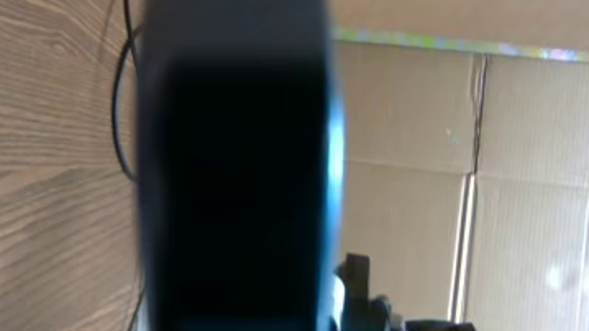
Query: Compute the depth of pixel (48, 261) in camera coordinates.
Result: Roughly 35.3 centimetres.
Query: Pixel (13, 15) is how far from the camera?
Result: Roughly 27.5 centimetres.
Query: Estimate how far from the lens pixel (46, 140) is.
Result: Roughly 32.8 centimetres.
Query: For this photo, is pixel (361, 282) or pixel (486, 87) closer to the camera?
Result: Pixel (361, 282).
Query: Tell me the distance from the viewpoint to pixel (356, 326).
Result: Roughly 20.3 centimetres.
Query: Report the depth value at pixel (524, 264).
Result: Roughly 97.7 centimetres.
